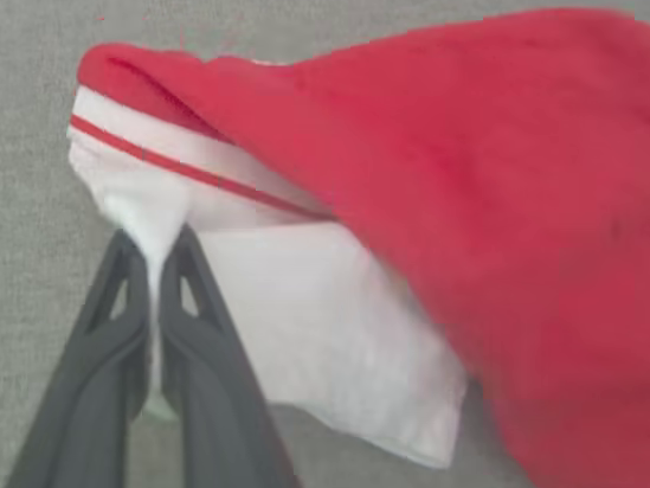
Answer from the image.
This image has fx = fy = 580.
Estimate the camera's range to the point at (x=367, y=168). (Unit: inches)
5.9
What distance separates the point at (x=521, y=122) from the camera (inches)?
6.7
How far away does the cloth at (x=606, y=243) sit from the point where this was shot (inches)?
6.3
Between the cloth at (x=606, y=243) and the point at (x=469, y=336), what's the distance (inches)?
1.6
4 inches — is the point at (x=46, y=83) closer than that to the camera? Write 1 for yes and 0 for no.
0
What depth does the camera see the point at (x=166, y=72) at (inches)?
6.0
Distance of the point at (x=469, y=336) from the lens (inches)?
6.0
